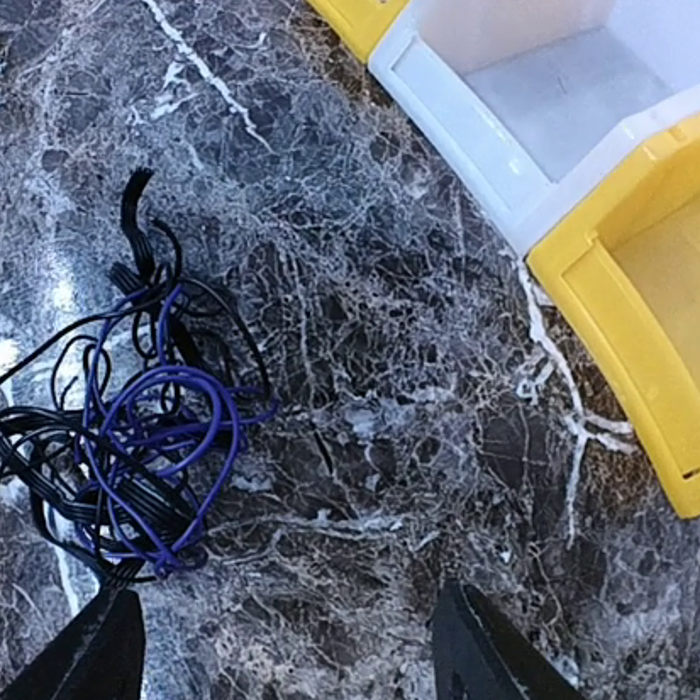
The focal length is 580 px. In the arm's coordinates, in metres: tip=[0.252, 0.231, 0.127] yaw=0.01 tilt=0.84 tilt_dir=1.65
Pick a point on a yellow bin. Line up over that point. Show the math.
Yellow bin: at (695, 272)
Where the gripper would land: (311, 583)
Error right in the image ≈ 0.184 m
Error up in the image ≈ 0.121 m
Image right, in the arm's axes = (cos(yaw), sin(yaw)) = (cos(0.01), sin(0.01)) = (1.000, 0.010)
Image up, in the arm's axes = (-sin(yaw), cos(yaw)) = (-0.010, 1.000)
Move = error right × image right + error up × image up = 0.184 × (1.000, 0.010) + 0.121 × (-0.010, 1.000) = (0.183, 0.123) m
Target = tip + move = (0.252, 0.231) + (0.183, 0.123) = (0.435, 0.354) m
Distance to move = √(0.183² + 0.123²) = 0.220 m
Lined up already (within 0.02 m)? 0.220 ≥ 0.02, so no
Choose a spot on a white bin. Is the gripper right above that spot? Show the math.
White bin: at (544, 51)
Where the gripper would land: (311, 583)
Error right in the image ≈ 0.138 m
Error up in the image ≈ 0.262 m
Image right, in the arm's axes = (cos(yaw), sin(yaw)) = (cos(0.01), sin(0.01)) = (1.000, 0.010)
Image up, in the arm's axes = (-sin(yaw), cos(yaw)) = (-0.010, 1.000)
Move = error right × image right + error up × image up = 0.138 × (1.000, 0.010) + 0.262 × (-0.010, 1.000) = (0.135, 0.263) m
Target = tip + move = (0.252, 0.231) + (0.135, 0.263) = (0.387, 0.494) m
Distance to move = √(0.135² + 0.263²) = 0.296 m
Lined up (within 0.02 m)? 0.296 ≥ 0.02, so no
